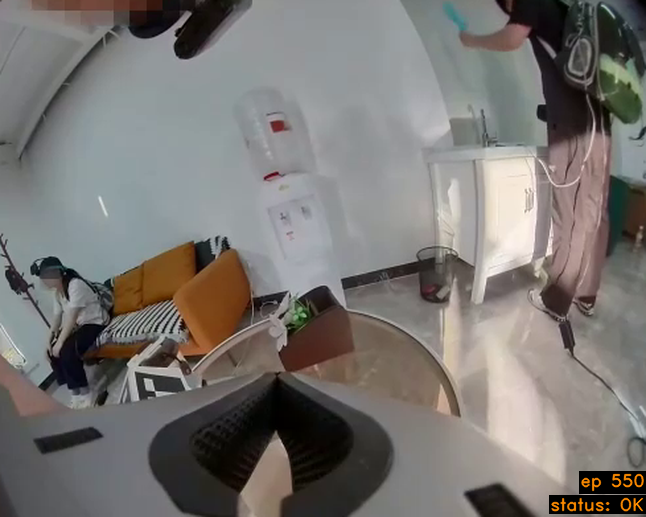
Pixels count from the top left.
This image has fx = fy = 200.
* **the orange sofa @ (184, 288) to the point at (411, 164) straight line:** 147.4 centimeters
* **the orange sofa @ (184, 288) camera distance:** 76.8 centimeters
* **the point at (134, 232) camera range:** 118.8 centimeters
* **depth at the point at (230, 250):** 128.7 centimeters
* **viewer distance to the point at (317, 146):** 113.5 centimeters
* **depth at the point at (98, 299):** 94.5 centimeters
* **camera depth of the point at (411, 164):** 120.5 centimeters
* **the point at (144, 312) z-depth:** 97.3 centimeters
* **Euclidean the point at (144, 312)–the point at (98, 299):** 58.1 centimeters
